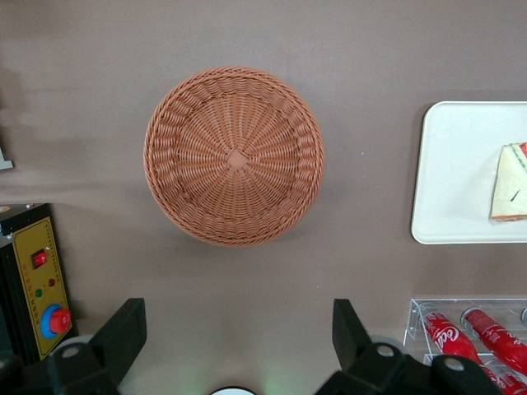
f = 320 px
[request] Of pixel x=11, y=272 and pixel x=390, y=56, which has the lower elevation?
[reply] pixel x=390, y=56
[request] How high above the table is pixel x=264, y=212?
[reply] around 0.021 m
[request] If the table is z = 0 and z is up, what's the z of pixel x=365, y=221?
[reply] around 0.000 m
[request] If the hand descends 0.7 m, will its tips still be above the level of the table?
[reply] no
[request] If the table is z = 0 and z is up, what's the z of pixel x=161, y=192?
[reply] around 0.051 m
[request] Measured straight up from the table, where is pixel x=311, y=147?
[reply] around 0.045 m
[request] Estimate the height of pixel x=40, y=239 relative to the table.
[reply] around 0.056 m
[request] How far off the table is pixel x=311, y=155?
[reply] around 0.044 m
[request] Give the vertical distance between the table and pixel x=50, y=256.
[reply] around 0.039 m
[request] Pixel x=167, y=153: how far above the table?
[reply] around 0.024 m
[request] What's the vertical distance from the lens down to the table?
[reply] around 0.577 m
